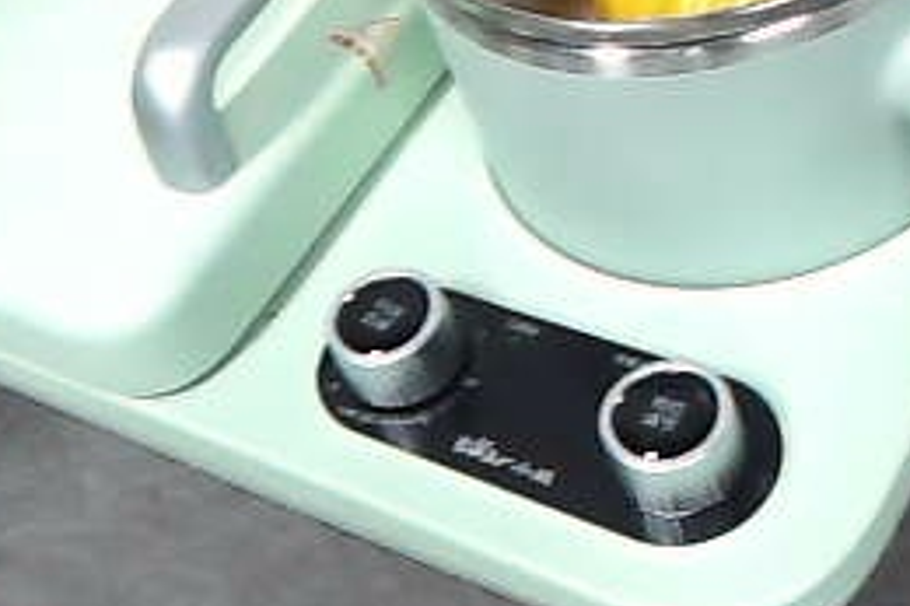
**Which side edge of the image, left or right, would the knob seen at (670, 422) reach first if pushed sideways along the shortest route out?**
right

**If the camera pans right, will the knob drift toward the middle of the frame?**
yes

